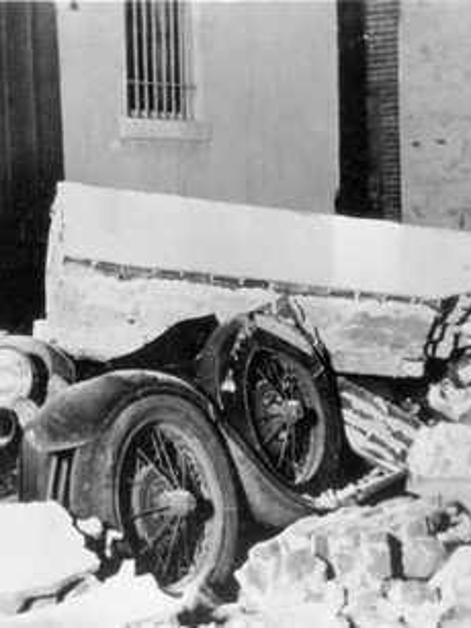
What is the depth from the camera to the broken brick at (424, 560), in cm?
552.7
